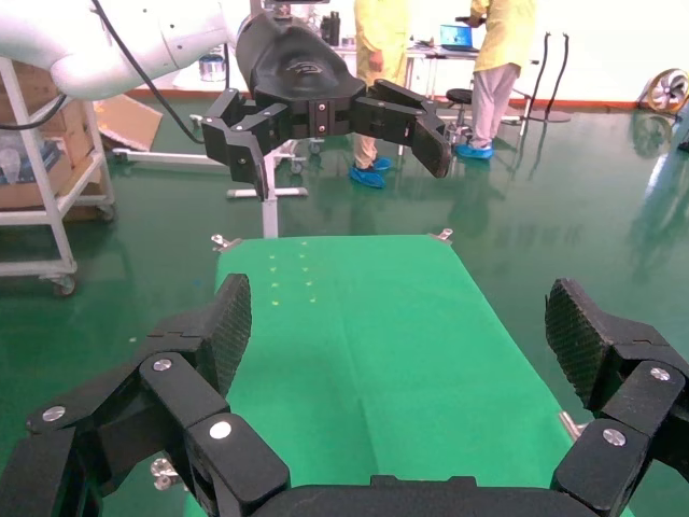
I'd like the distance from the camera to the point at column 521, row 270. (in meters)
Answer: 2.17
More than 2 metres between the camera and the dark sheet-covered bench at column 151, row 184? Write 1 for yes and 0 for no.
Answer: No dark sheet-covered bench in this image
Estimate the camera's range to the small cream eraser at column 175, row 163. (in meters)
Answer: Not visible
